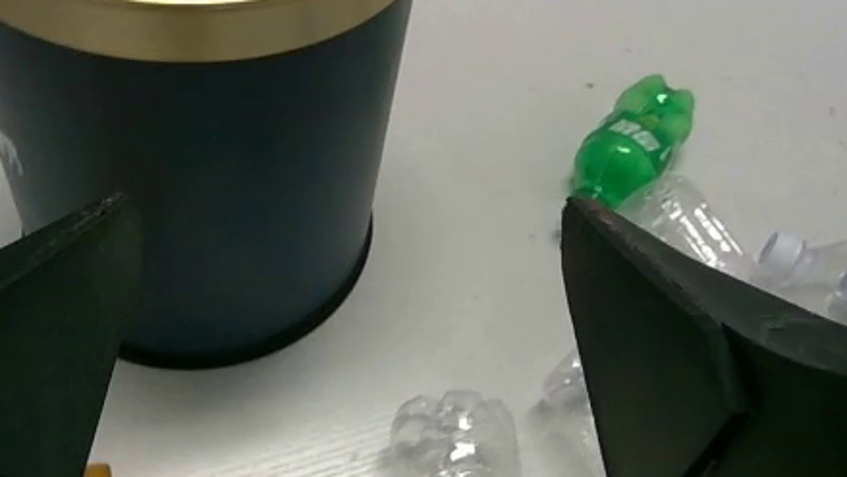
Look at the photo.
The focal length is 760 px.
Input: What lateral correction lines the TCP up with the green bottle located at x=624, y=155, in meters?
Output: right 0.182
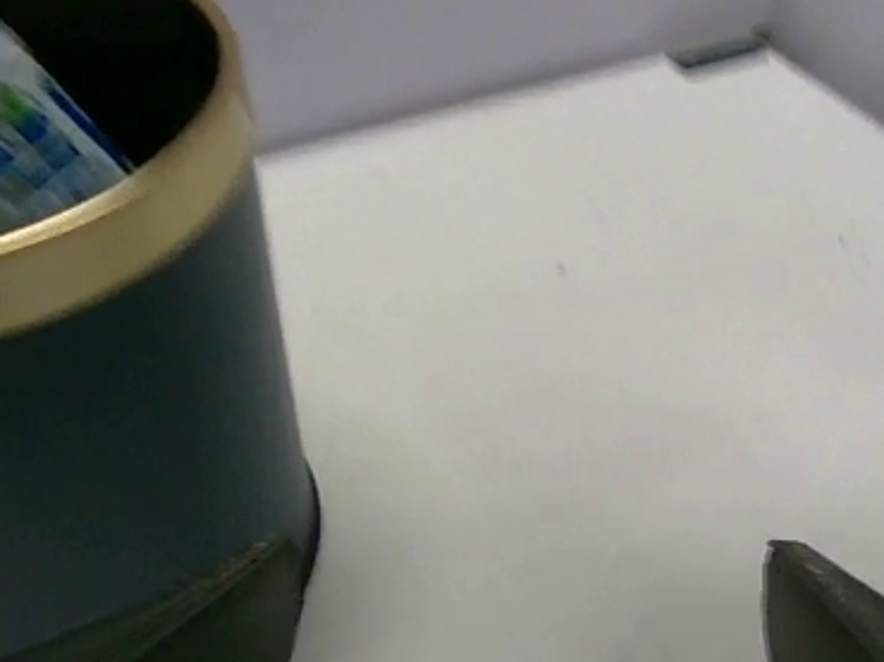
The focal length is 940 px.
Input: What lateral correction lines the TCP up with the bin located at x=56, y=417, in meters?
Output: left 0.153
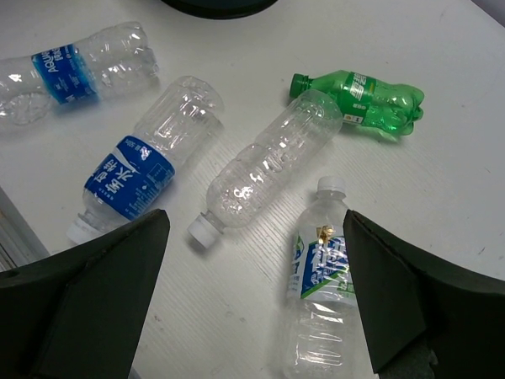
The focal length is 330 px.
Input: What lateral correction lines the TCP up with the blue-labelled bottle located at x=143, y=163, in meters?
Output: left 0.119
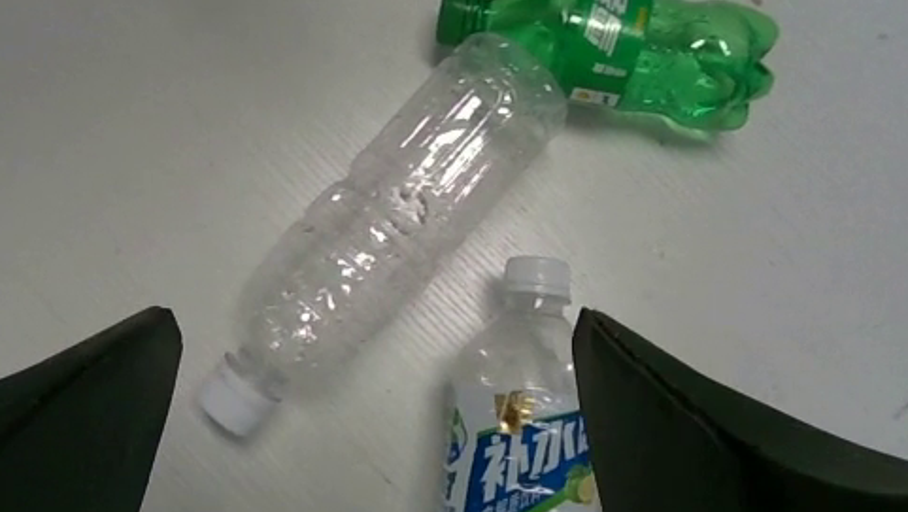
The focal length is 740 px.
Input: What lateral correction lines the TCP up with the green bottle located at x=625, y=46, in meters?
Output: right 0.106
